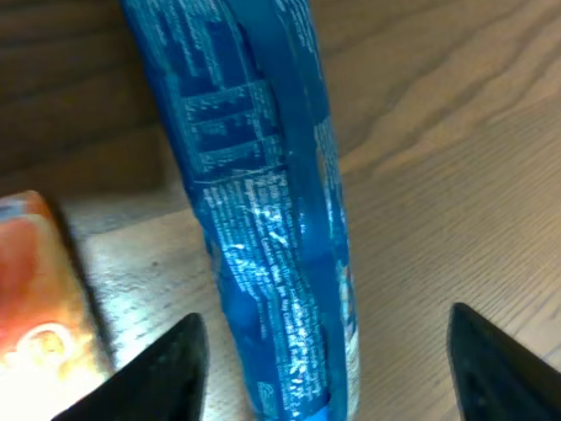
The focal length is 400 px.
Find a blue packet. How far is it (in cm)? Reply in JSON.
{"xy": [222, 28], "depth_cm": 9.6}
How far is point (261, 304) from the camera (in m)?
0.125
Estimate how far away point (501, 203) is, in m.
0.229
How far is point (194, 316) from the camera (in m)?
0.091
